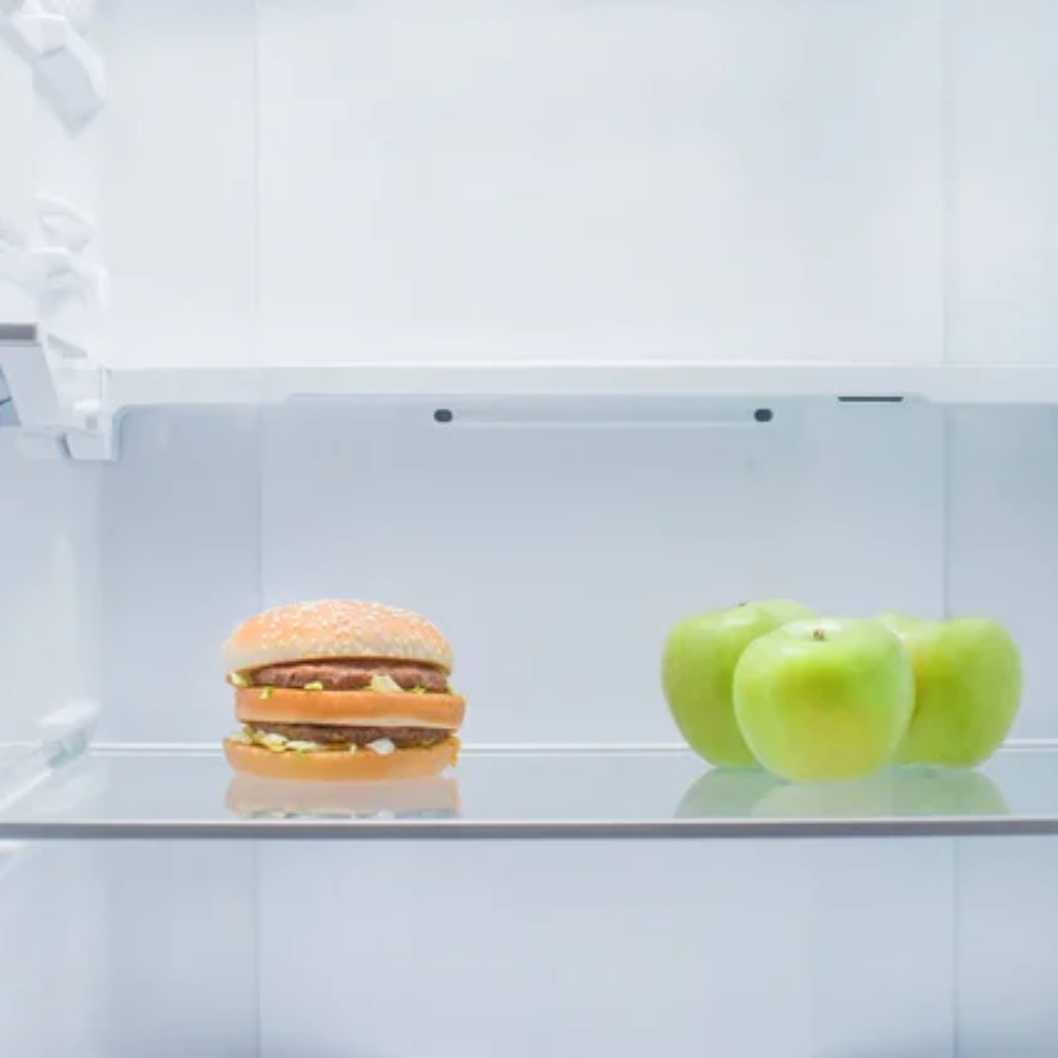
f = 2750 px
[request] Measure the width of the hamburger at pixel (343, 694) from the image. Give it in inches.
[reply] 3.9 in
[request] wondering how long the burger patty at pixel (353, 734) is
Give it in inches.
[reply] 3.3 in
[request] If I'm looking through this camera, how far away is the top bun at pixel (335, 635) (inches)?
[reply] 45.5 in
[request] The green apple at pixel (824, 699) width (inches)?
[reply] 3.0 in
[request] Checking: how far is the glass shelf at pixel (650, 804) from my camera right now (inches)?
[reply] 45.6 in
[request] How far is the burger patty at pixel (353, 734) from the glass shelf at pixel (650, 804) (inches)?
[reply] 5.0 in
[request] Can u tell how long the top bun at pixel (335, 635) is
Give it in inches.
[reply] 3.6 in
